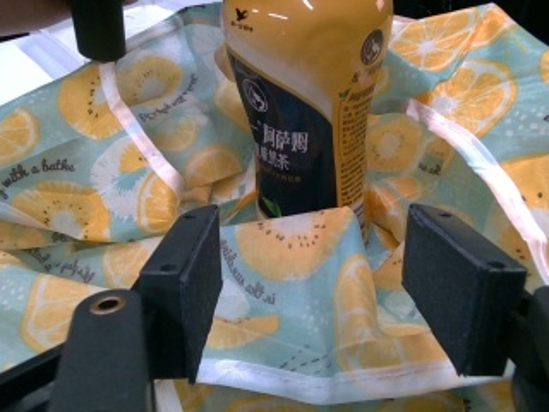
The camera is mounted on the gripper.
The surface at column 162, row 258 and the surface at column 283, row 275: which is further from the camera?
The surface at column 283, row 275.
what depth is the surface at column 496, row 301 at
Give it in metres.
About 0.068 m.
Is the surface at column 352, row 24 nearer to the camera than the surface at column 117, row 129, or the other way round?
The surface at column 352, row 24.
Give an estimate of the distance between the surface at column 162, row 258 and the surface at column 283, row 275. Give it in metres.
About 0.076 m.
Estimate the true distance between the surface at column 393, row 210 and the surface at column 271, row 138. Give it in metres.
About 0.087 m.
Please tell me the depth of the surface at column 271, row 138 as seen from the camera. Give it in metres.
About 0.145 m.
